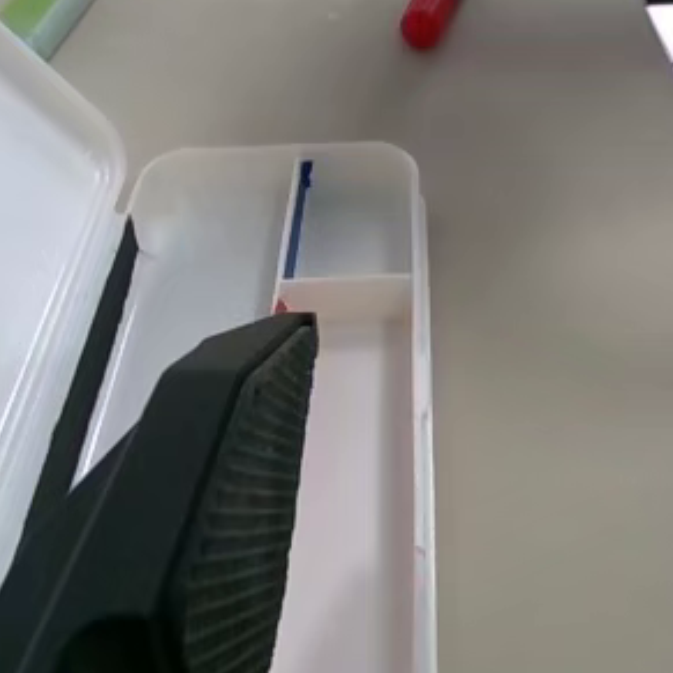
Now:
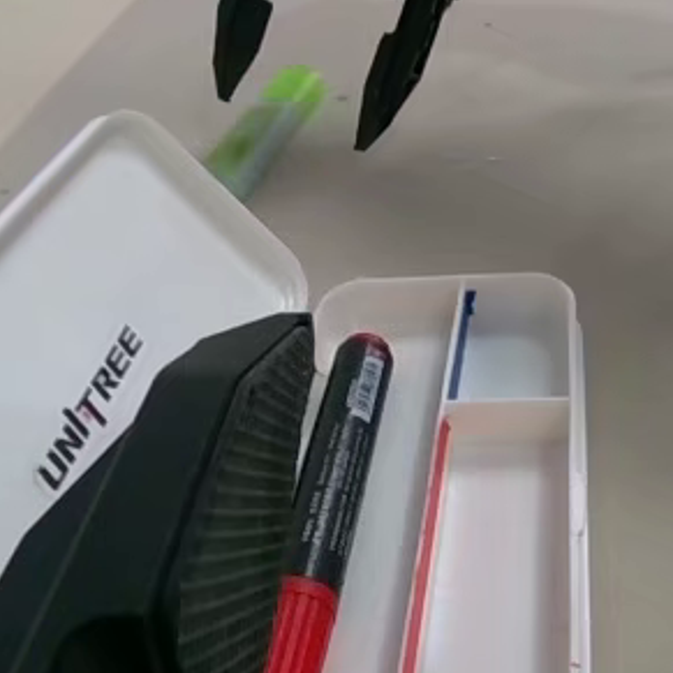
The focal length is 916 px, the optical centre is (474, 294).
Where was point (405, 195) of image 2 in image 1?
[234, 54]
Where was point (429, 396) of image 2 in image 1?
[262, 274]
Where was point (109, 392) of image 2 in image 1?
out of view
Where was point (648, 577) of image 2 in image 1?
[491, 452]
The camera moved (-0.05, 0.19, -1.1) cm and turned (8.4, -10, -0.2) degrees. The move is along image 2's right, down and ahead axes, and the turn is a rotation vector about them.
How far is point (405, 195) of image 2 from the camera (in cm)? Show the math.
Match in image 1: (234, 54)
Lens distortion: small
Without the rotation = (234, 54) rotated by (-8.4, 10, 0.2) degrees = (404, 198)
Shift in y = 198 - 195 = 3 px, too small to triangulate
Depth ≈ 37.8 cm
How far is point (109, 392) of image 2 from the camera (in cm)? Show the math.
Match in image 1: out of view, so can't triangulate
Depth ≈ 19.9 cm
